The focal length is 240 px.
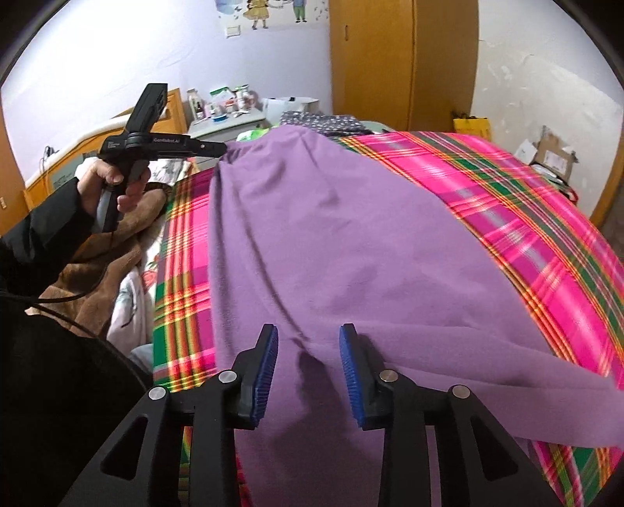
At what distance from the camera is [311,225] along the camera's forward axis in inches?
8.76

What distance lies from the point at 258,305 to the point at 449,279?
14.4 cm

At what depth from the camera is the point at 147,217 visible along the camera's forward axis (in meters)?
0.684

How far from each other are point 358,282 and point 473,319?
9.1 cm

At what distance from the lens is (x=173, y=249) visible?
22.3cm

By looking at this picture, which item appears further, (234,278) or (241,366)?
(234,278)

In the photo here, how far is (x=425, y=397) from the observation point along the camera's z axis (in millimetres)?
69

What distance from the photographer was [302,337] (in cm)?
14.9

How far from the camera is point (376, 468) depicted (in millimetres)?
94

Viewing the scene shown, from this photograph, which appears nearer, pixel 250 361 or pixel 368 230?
pixel 250 361

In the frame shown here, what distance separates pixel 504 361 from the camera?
0.360 ft

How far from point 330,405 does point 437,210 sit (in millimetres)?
189

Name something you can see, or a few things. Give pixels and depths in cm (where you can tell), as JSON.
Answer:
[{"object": "pink plaid cloth", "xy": [546, 218]}, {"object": "purple garment", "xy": [351, 234], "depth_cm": 20.8}]

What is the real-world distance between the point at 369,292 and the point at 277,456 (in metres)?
0.124

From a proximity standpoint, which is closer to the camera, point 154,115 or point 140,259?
point 154,115

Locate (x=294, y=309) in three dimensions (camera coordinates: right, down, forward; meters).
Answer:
(-0.012, 0.029, 0.165)

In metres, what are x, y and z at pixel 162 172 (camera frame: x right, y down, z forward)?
(-0.678, -0.432, 0.878)

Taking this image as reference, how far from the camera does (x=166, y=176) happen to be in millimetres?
880
